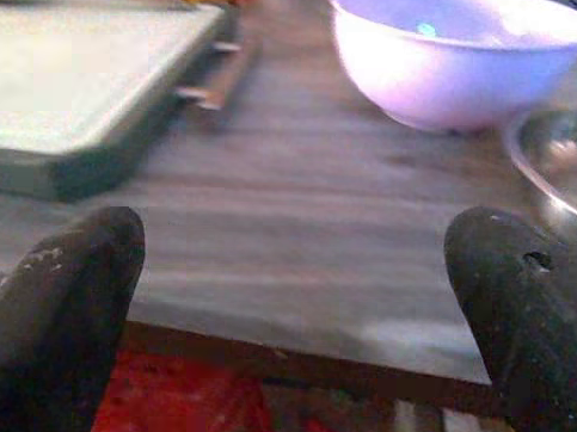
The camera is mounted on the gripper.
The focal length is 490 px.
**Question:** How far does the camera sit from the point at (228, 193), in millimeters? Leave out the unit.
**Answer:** 228

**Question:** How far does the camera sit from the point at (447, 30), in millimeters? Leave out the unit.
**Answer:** 335

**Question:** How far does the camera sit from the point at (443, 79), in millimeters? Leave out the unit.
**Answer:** 239

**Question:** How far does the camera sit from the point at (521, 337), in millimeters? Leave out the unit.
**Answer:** 76

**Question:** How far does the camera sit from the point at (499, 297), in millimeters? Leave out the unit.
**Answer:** 82

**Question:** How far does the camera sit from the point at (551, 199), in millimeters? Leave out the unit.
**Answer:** 191

